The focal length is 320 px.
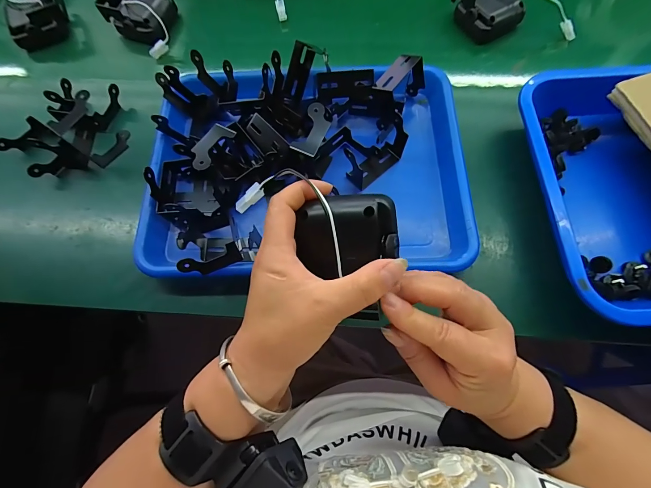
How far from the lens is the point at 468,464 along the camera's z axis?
0.218 metres

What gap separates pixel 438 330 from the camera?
193mm

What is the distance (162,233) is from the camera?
0.330m

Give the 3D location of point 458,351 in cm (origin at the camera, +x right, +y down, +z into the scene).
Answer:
(7.9, 6.3, 19.0)

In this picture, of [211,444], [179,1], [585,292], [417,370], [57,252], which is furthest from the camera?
[179,1]

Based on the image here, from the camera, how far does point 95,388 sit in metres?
0.564

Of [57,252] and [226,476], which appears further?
[57,252]

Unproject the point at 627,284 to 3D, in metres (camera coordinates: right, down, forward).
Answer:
(0.283, 0.038, 0.301)

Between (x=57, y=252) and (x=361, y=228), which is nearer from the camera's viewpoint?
(x=361, y=228)

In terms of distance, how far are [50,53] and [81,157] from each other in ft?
0.779

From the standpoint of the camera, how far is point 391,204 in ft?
0.693

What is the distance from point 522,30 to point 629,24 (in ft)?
1.625

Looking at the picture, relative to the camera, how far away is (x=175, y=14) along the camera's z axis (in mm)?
461

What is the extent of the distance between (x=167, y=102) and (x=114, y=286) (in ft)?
0.702

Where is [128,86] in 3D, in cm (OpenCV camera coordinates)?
(-28.8, -23.0, 47.0)

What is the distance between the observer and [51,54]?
469 mm

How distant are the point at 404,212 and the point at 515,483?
236 mm

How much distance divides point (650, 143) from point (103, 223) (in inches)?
22.10

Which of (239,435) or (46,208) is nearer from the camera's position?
(239,435)

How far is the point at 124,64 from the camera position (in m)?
0.502

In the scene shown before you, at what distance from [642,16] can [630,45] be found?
0.318ft

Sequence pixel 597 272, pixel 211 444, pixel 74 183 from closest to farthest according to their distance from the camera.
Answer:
pixel 211 444 → pixel 597 272 → pixel 74 183

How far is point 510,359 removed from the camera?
0.193 m
